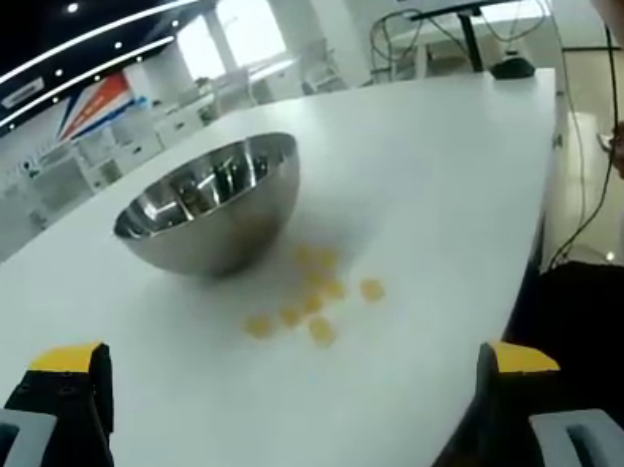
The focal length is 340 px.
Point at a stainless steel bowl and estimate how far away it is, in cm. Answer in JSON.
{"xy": [213, 214], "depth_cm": 23.5}
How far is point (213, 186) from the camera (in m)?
0.375
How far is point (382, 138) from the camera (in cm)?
49.4
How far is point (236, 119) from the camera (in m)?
1.175
